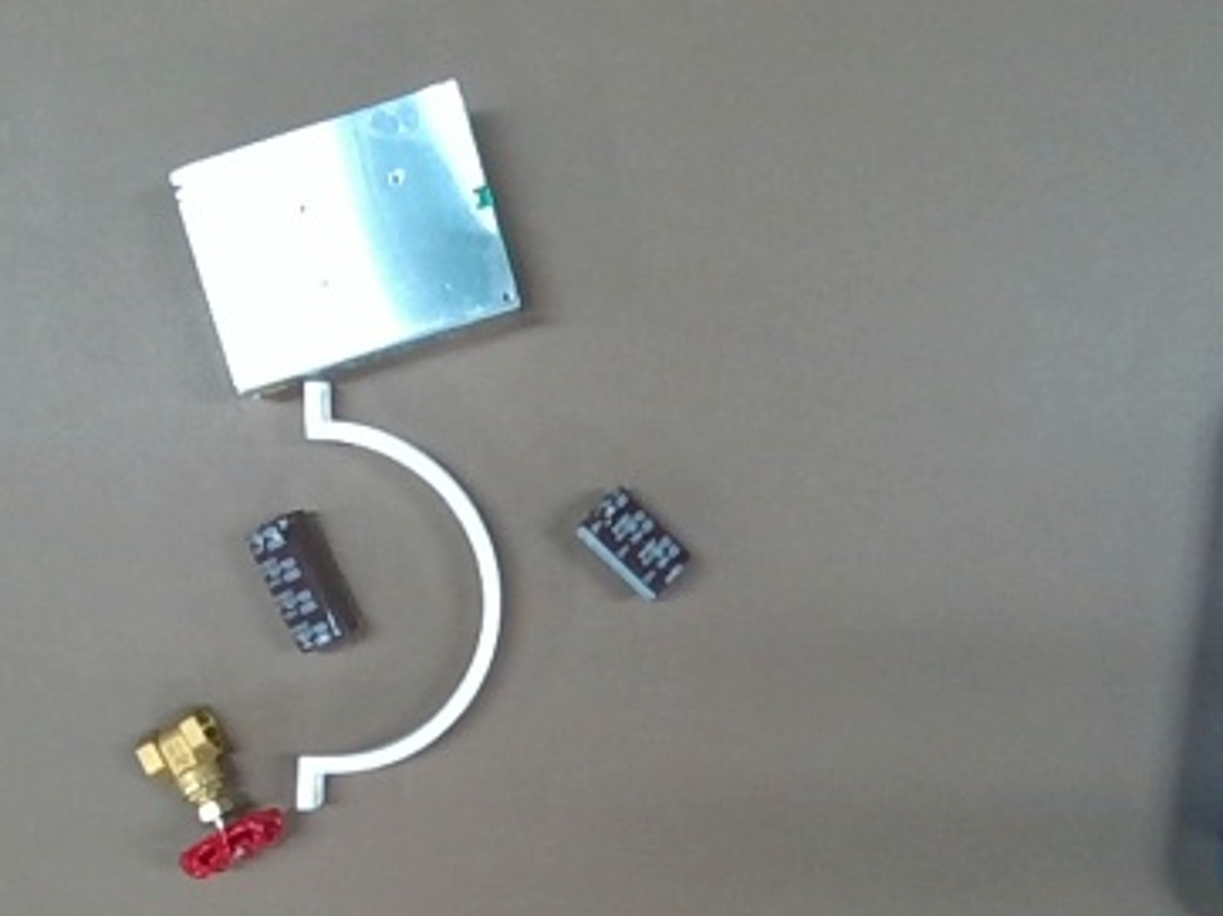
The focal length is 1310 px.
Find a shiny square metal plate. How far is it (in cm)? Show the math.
Position in the image: (349, 231)
Edge pixels: (203, 285), (492, 193)
Apparent span = sqrt((492 - 203)^2 + (285 - 193)^2) = 303 px
Real span ≈ 13.1 cm
Distance from the camera = focal length * real span / apparent span = 1310 * 13.1 / 303 = 56.6 cm
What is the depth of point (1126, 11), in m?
0.572
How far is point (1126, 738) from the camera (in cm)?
61.8
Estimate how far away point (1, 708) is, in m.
0.637
